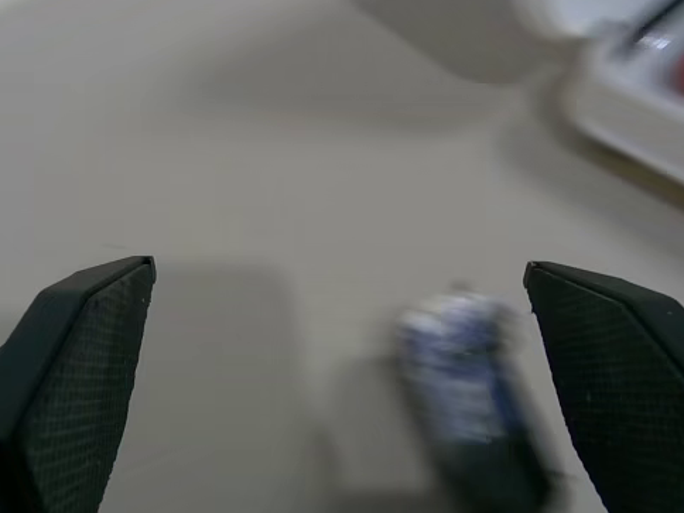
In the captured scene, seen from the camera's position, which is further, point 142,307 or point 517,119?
point 517,119

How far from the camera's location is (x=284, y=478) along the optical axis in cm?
9.9

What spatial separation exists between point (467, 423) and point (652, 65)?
0.386 feet

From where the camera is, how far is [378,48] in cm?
18.6

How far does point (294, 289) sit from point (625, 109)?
98 millimetres

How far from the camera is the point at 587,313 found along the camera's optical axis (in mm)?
85

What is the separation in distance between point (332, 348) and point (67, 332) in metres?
0.061

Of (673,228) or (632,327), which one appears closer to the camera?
(632,327)

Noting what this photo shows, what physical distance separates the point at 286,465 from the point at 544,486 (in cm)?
4.4

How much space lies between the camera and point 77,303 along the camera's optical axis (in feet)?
0.232

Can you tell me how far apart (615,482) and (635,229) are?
0.077 metres

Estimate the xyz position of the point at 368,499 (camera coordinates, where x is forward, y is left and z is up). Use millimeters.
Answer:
(100, -4, -43)

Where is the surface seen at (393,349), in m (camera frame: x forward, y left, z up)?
(0.118, -0.011, -0.020)

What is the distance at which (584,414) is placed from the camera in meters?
0.085

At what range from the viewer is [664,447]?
0.069m

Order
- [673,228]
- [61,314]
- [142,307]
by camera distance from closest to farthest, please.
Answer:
[61,314] → [142,307] → [673,228]

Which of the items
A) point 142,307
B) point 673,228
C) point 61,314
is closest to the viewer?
point 61,314

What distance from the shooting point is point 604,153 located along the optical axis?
0.154 m

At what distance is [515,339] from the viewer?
11.9 centimetres

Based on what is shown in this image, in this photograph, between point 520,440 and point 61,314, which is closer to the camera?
point 61,314

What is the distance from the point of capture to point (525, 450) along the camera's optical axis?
0.324ft

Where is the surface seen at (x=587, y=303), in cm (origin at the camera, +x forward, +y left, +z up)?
(8.5, -3.6, -0.7)

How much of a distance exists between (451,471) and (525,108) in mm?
109
